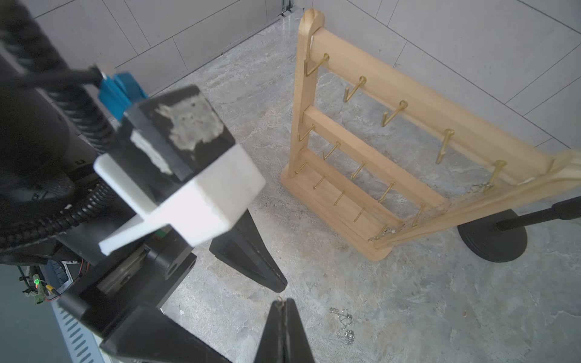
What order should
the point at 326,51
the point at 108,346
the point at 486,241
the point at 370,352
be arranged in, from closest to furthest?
the point at 108,346 → the point at 326,51 → the point at 370,352 → the point at 486,241

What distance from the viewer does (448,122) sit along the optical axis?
156 mm

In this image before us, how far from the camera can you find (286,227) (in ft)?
1.34

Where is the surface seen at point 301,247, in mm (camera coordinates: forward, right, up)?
(395, 38, -100)

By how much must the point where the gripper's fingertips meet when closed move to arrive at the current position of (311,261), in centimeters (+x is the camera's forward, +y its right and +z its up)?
(29.1, 5.7, -7.2)

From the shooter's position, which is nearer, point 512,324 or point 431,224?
point 431,224

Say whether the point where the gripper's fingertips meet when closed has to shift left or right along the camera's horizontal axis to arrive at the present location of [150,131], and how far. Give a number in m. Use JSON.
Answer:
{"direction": "left", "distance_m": 0.040}

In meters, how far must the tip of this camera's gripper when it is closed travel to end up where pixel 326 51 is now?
0.20

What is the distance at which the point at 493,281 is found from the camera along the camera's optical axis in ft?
1.22

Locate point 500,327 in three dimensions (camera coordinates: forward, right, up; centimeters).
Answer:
(34.6, 37.4, -21.4)

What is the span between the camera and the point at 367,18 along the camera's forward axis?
52.1 centimetres

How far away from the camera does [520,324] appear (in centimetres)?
34.7

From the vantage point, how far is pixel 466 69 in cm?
42.6

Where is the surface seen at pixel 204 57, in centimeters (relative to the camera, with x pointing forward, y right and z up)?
(63.1, -24.0, 39.1)

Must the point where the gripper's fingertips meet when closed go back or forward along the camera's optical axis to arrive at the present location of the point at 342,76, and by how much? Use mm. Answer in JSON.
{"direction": "forward", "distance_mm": 95}

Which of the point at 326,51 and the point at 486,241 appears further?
the point at 486,241

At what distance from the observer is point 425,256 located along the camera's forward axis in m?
0.39

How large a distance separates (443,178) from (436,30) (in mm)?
291

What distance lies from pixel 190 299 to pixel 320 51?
40.4 centimetres

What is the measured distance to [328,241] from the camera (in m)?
0.40

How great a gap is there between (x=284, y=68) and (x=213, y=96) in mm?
204

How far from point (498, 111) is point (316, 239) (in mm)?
456

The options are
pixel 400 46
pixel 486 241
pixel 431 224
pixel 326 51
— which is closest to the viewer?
pixel 326 51

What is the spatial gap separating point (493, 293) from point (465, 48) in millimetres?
441

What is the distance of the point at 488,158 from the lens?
15.1 centimetres

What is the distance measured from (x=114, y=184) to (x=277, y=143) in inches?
16.83

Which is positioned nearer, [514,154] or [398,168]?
[514,154]
